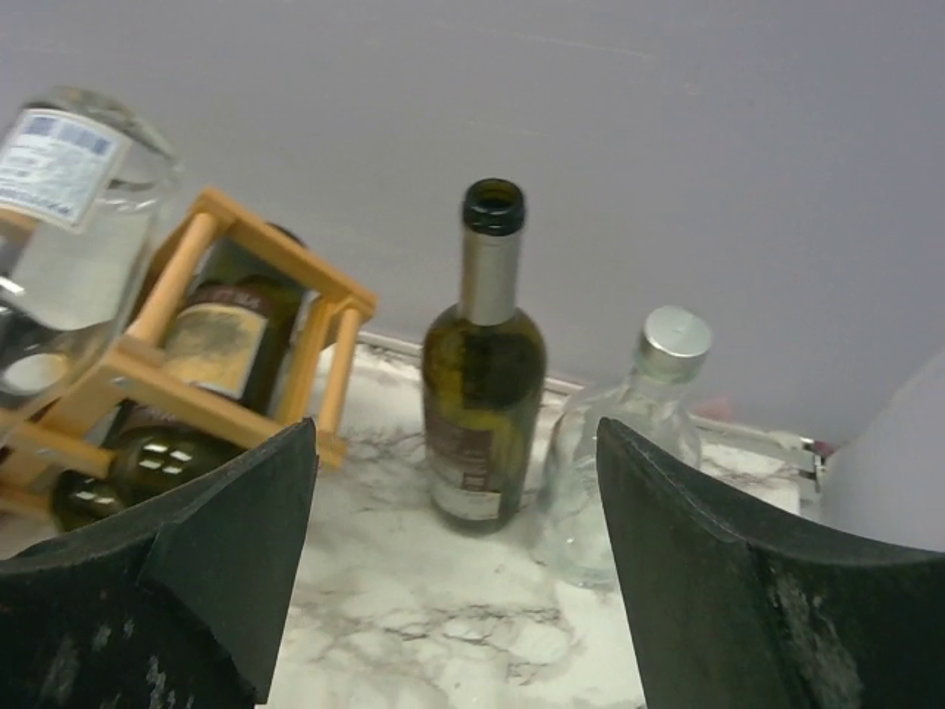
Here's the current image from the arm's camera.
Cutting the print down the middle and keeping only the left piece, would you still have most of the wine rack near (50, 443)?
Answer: yes
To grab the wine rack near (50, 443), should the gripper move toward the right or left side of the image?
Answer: left
